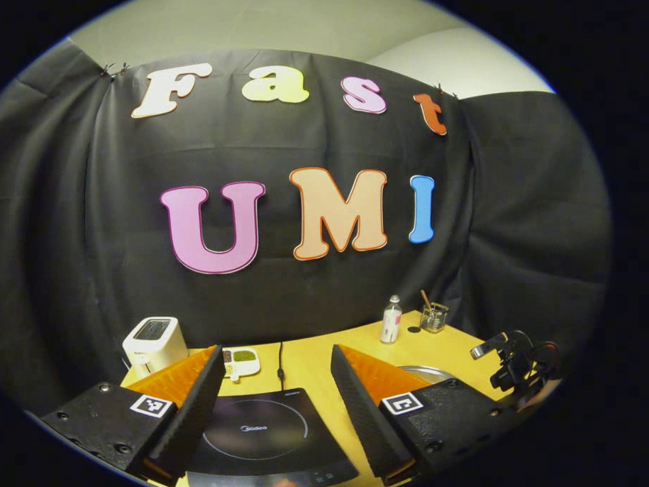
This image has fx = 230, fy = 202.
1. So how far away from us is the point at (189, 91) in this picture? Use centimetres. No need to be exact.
It's 47 centimetres away.
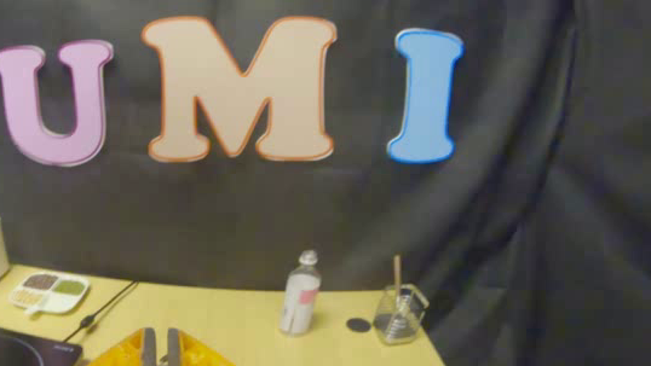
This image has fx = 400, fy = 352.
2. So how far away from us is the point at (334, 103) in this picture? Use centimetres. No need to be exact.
It's 77 centimetres away.
